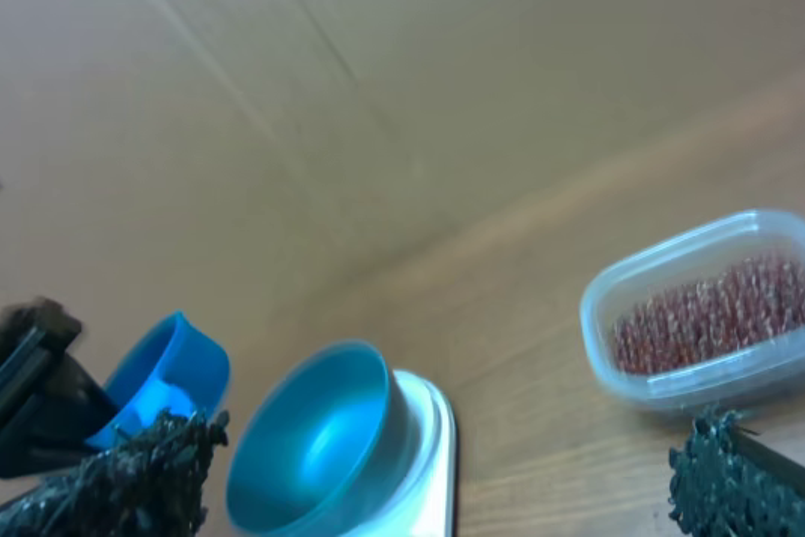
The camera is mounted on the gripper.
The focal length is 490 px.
- jaws-to-scale @ [416, 515] translation (inches; positive means right and up and forward): -1.1, -10.3, 7.5
- fingertip plane to the bowl @ [328, 441] (inches): 10.9
- lateral correction for the bowl @ [328, 441]: left
